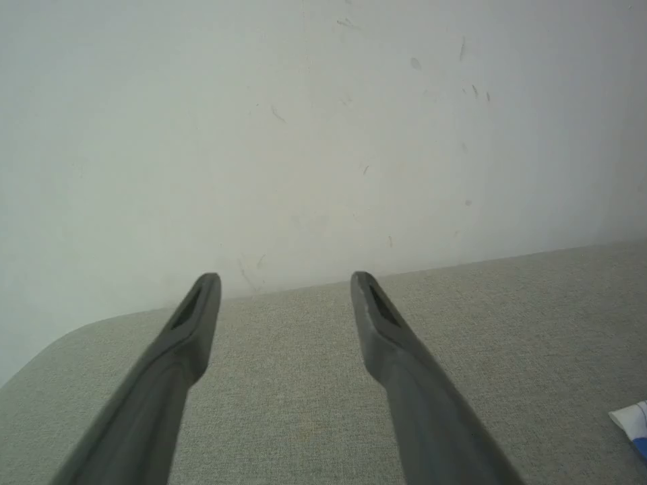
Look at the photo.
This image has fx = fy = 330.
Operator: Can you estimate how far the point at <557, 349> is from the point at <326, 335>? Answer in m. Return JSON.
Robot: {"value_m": 0.191}
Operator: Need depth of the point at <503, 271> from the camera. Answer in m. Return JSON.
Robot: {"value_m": 0.381}
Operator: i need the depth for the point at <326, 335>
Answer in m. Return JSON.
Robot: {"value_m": 0.335}
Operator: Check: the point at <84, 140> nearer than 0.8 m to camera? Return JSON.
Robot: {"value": true}
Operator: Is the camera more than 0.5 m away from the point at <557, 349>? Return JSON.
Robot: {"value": false}
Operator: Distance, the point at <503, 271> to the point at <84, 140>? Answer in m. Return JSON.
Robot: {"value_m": 0.592}
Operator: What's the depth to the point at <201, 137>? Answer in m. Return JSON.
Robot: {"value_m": 0.469}
